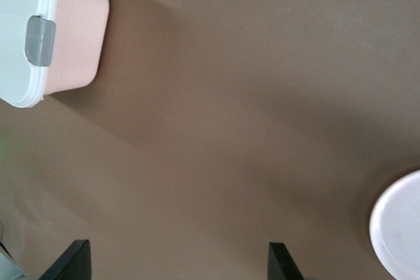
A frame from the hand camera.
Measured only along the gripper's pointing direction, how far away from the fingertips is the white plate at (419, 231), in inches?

8.6 inches

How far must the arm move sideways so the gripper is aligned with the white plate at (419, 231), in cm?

29.8 centimeters to the right

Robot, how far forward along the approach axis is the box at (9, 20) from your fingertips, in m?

0.289 meters

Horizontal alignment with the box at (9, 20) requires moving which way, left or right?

left

